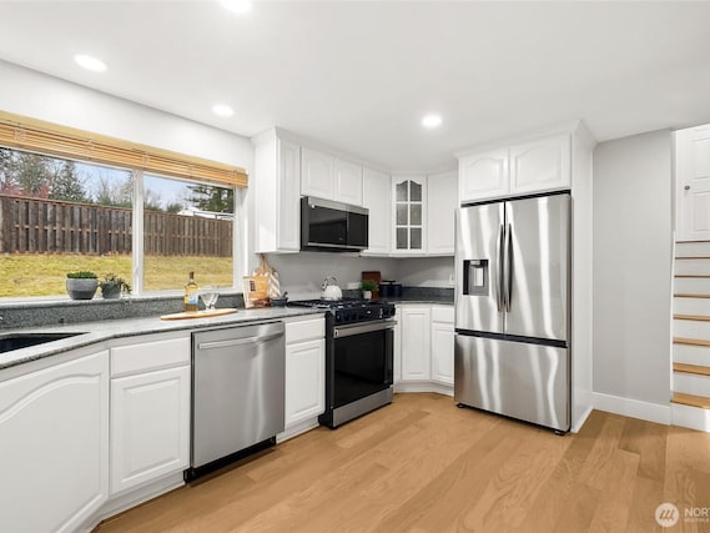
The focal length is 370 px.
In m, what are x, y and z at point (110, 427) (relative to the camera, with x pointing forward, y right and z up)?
(1.90, -1.22, -0.80)

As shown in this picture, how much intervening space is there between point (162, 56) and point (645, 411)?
14.1 ft

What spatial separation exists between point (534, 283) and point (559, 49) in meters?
1.65

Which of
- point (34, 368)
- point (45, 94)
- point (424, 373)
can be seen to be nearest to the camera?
point (34, 368)

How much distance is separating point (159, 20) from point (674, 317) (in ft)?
14.6

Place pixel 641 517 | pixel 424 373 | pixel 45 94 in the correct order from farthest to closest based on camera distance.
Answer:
pixel 424 373 → pixel 45 94 → pixel 641 517

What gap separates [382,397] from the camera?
134 inches

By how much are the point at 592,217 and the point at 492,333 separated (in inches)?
55.4

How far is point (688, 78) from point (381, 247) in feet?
8.94

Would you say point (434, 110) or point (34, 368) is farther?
point (434, 110)

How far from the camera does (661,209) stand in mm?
2915

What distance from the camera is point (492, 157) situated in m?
3.20

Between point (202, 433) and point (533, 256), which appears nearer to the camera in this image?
point (202, 433)

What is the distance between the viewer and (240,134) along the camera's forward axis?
3209 millimetres

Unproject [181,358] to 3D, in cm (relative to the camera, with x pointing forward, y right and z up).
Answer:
(216, -99, -53)

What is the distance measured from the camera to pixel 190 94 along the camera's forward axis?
8.17 feet

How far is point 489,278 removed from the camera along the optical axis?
311 cm

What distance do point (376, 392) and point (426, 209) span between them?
208cm

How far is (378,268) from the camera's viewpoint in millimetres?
4546

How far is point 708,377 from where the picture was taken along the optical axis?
2855mm

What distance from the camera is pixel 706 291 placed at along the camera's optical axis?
3458mm

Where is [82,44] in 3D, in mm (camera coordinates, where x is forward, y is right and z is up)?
(1989, -1413, 1157)

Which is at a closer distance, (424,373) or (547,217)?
(547,217)
